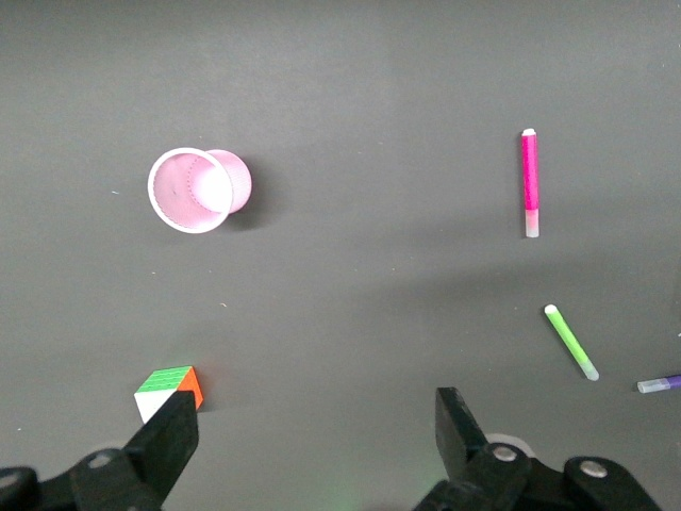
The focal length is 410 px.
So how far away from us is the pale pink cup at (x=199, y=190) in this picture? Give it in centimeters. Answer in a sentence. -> The camera is separated from the pale pink cup at (x=199, y=190) by 50.4 centimeters.
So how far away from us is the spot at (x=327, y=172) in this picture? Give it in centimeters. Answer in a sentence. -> The camera is separated from the spot at (x=327, y=172) by 51.5 centimeters.
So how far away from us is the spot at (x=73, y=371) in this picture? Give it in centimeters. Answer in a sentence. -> The camera is separated from the spot at (x=73, y=371) by 61.2 centimeters.
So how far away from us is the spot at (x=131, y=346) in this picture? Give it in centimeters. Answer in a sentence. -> The camera is separated from the spot at (x=131, y=346) by 59.6 centimeters.
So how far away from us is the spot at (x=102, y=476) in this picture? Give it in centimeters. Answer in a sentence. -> The camera is separated from the spot at (x=102, y=476) by 9.9 centimeters.
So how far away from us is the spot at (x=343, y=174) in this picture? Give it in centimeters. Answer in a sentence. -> The camera is separated from the spot at (x=343, y=174) by 51.4 centimeters.
